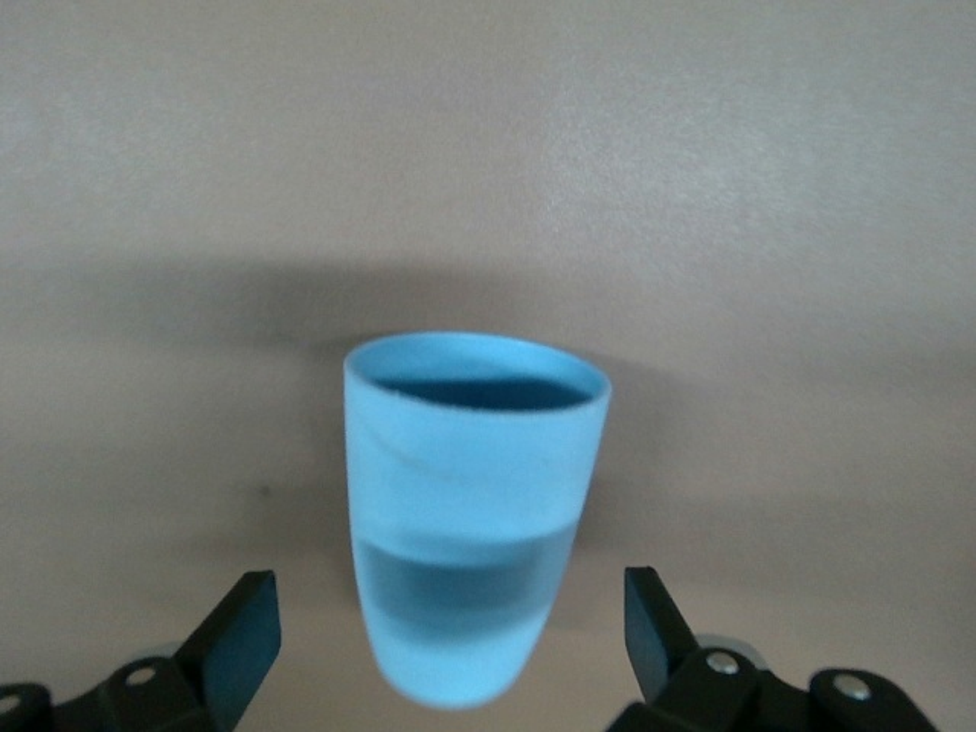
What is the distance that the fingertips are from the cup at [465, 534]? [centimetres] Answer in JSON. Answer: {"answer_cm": 1.4}
